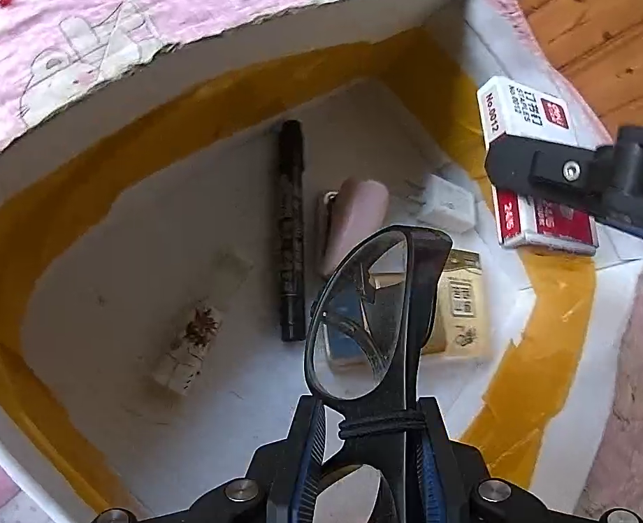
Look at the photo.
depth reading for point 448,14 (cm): 24.0
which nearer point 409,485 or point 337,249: point 409,485
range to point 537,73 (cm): 22.7
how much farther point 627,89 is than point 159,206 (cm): 24.0
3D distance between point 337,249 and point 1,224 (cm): 16.9
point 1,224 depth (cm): 10.7
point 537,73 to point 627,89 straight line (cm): 39.7
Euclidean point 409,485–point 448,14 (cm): 27.0
